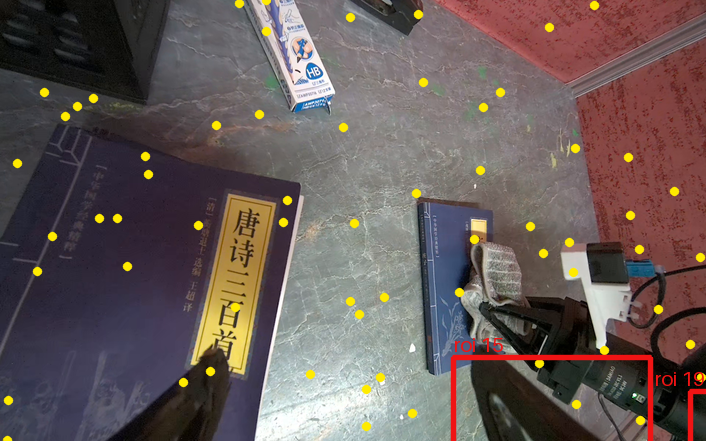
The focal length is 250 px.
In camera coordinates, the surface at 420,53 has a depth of 36.4 cm.
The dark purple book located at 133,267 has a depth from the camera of 13.4 cm.
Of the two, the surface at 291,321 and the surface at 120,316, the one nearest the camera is the surface at 120,316.
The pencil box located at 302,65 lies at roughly 24.7 cm from the camera.
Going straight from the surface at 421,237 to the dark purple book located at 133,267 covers 26.8 cm.
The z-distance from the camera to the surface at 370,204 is 28.1 cm.
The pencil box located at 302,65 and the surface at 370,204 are 15.0 cm apart.
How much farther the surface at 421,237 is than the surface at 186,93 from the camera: 9.9 cm.
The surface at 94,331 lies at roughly 12.5 cm from the camera.
